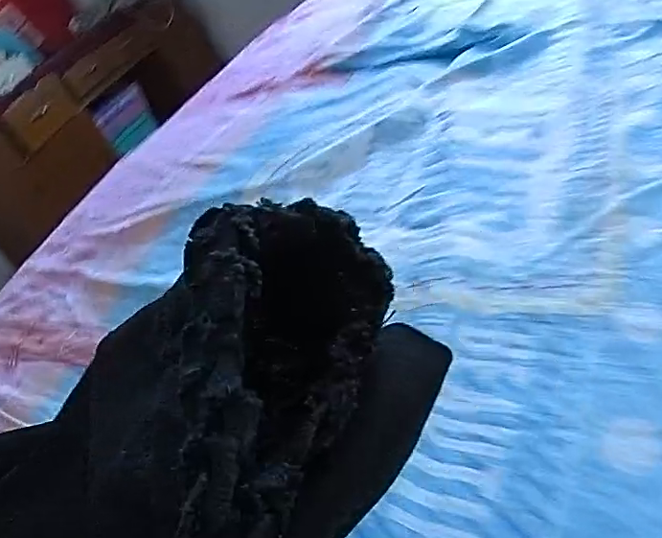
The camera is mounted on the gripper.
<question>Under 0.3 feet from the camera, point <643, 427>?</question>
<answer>No.</answer>
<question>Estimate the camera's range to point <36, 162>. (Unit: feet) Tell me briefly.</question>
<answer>5.5 feet from the camera.</answer>
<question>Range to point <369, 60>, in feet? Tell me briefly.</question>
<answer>It's 2.4 feet away.</answer>
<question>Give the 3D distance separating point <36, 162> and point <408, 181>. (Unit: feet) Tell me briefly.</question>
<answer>About 5.1 feet.</answer>
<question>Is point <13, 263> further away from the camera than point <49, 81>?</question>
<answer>Yes.</answer>
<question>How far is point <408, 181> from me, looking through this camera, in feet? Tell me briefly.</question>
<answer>Roughly 1.5 feet from the viewpoint.</answer>
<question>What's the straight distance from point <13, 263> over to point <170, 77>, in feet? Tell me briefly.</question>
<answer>Approximately 3.1 feet.</answer>
